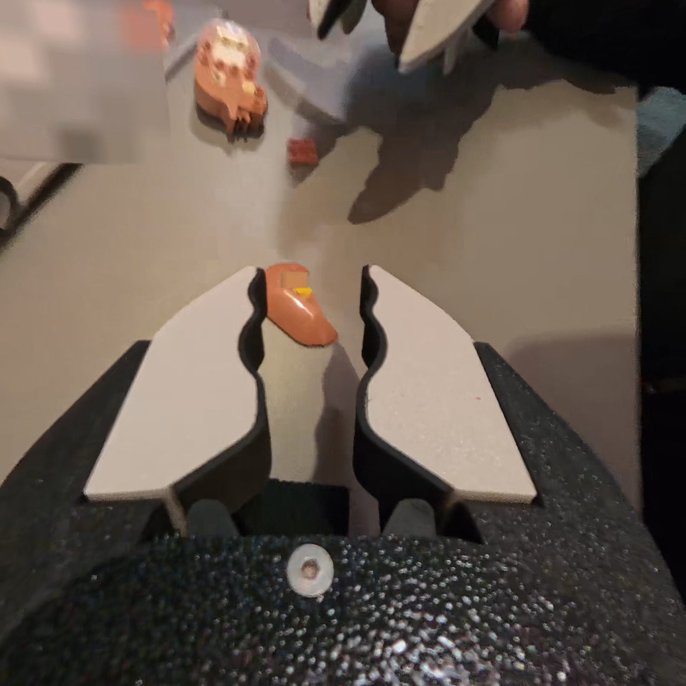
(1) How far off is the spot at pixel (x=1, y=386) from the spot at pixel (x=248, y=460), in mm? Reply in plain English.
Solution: The Euclidean distance from the spot at pixel (x=248, y=460) to the spot at pixel (x=1, y=386) measures 134 millimeters.
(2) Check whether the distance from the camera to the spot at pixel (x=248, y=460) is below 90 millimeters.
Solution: yes
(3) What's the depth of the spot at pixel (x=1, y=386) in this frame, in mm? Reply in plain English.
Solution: The range from the camera to the spot at pixel (x=1, y=386) is 143 millimeters.
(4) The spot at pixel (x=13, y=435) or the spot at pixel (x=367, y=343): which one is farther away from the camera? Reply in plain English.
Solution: Out of the spot at pixel (x=13, y=435) and the spot at pixel (x=367, y=343), the one further from the camera is the spot at pixel (x=13, y=435).
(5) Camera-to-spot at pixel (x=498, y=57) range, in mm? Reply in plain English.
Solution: The spot at pixel (x=498, y=57) has a depth from the camera of 287 millimeters.
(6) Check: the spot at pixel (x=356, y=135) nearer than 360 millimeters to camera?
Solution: yes
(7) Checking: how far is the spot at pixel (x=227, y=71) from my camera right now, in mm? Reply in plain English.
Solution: The spot at pixel (x=227, y=71) has a depth from the camera of 189 millimeters.
